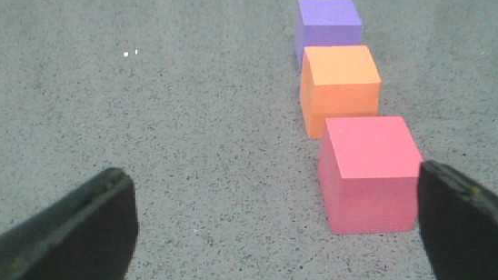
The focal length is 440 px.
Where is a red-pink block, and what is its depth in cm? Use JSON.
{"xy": [371, 158], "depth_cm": 30.4}
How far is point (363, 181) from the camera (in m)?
0.29
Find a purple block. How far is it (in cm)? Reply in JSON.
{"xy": [329, 22], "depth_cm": 45.9}
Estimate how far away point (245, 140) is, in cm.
40.1
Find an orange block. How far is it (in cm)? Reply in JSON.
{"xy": [341, 85], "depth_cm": 37.1}
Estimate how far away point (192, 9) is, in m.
0.60
